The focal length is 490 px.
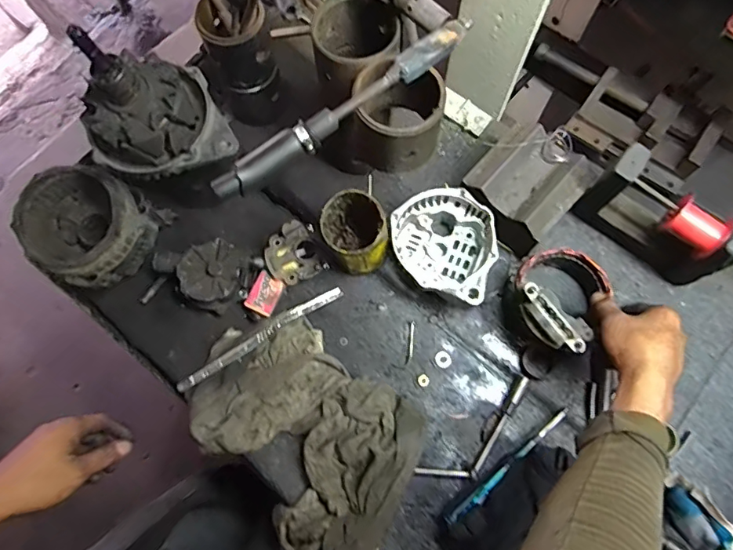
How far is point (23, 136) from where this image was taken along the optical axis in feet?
6.743

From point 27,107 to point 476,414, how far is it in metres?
2.375

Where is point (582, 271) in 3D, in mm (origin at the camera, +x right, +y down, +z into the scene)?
(279, -4, 631)

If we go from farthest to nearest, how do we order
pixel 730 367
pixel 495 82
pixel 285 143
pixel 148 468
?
pixel 148 468 > pixel 495 82 > pixel 730 367 > pixel 285 143

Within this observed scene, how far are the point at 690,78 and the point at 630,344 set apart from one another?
0.915m

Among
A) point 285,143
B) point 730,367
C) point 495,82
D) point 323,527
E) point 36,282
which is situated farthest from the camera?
point 36,282

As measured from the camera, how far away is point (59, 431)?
0.496 m

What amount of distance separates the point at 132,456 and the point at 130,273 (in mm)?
971

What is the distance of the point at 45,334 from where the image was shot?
149.6cm

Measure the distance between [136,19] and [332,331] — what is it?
230.2 centimetres

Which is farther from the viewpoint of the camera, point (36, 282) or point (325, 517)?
point (36, 282)

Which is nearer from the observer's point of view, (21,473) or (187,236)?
(21,473)

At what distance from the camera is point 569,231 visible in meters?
0.663

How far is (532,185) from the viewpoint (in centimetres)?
59.9

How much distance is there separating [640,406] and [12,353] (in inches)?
67.54

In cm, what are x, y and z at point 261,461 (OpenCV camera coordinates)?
(-12.9, 22.9, 59.7)

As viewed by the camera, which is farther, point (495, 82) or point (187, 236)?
point (495, 82)

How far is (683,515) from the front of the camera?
1.680ft

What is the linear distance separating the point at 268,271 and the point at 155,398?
1.050m

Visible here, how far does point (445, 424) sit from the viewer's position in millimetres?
603

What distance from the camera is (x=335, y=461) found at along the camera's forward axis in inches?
22.16

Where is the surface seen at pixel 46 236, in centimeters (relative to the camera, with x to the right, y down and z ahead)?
(-41.8, -5.0, 63.7)

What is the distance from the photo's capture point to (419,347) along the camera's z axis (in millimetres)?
624
